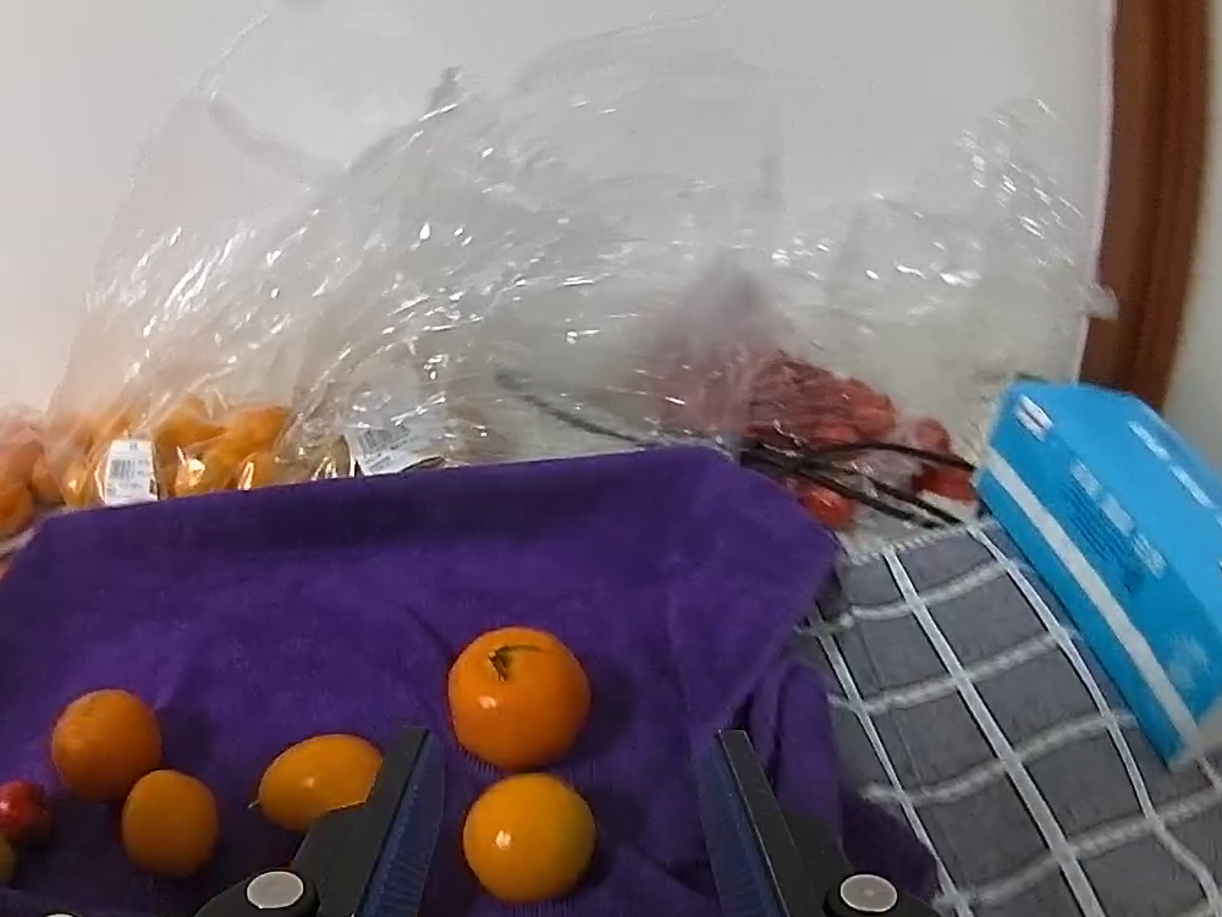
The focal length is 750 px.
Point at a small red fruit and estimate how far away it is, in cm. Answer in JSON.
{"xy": [17, 808], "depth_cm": 19.3}
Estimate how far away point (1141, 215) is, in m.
0.363
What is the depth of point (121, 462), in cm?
36.4
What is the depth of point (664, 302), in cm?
27.9
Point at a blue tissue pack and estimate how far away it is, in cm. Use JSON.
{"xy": [1199, 610], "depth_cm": 17.1}
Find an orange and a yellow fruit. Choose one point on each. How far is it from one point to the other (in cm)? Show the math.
Orange: pixel (519, 693), depth ≈ 21.0 cm
Yellow fruit: pixel (315, 775), depth ≈ 19.6 cm
Difference across the image ≈ 6.1 cm
Depth difference = 21.0 - 19.6 = 1.4 cm
Distance = sqrt(difference across the image^2 + depth difference^2) = sqrt(6.1^2 + 1.4^2) = 6.3 cm
